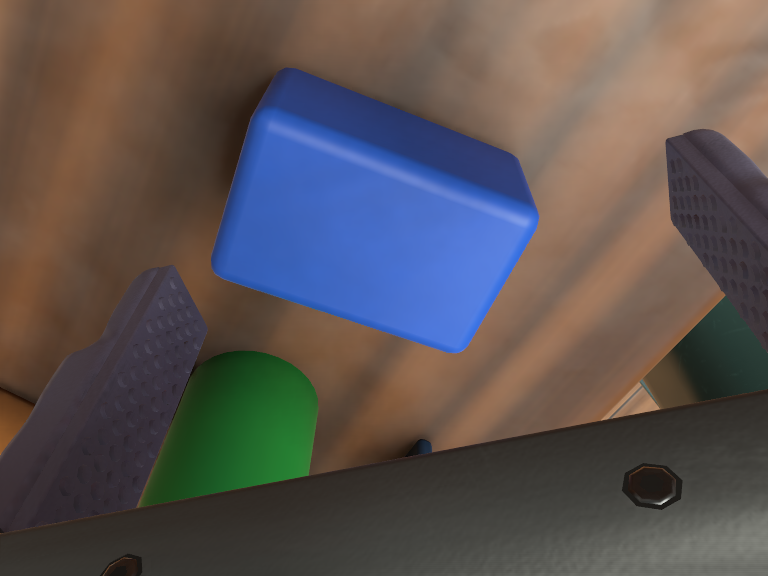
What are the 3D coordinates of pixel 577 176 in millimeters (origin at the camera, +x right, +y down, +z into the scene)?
(70, -40, 242)

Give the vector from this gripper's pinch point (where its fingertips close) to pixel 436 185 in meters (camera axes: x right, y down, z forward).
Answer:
(0.008, -0.019, 0.040)

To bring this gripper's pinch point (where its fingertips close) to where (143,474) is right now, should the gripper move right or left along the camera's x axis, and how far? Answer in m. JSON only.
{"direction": "left", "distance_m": 0.052}

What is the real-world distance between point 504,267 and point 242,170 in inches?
3.28

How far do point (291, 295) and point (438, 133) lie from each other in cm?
7.1

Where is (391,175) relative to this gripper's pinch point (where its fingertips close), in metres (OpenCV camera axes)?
(-0.005, -0.021, 0.038)

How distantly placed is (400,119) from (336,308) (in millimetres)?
64

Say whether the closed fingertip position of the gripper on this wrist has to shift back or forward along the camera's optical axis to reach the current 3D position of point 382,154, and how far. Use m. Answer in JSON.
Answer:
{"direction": "forward", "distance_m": 0.037}

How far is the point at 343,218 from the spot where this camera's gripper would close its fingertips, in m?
0.05

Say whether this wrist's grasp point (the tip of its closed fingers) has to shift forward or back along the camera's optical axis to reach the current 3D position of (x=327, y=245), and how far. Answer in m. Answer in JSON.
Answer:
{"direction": "forward", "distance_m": 0.050}

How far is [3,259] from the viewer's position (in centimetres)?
26.7

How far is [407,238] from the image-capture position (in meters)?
0.20

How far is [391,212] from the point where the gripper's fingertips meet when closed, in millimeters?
46

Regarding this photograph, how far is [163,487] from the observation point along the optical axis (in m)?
0.23

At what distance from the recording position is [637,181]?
243mm

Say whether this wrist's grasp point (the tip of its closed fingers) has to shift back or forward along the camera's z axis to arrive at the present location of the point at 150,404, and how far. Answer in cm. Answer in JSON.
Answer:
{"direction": "back", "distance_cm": 1.9}

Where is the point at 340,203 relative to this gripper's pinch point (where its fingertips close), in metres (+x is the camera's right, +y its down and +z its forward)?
(-0.020, -0.014, 0.043)

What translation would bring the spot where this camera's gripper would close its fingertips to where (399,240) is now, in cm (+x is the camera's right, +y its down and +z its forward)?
(-0.2, -0.4, 4.9)

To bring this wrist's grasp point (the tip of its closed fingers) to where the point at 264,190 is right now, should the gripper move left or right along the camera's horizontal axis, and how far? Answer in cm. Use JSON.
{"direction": "left", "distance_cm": 4.1}

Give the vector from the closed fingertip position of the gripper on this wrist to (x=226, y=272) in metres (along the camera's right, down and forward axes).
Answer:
(-0.056, 0.006, 0.057)
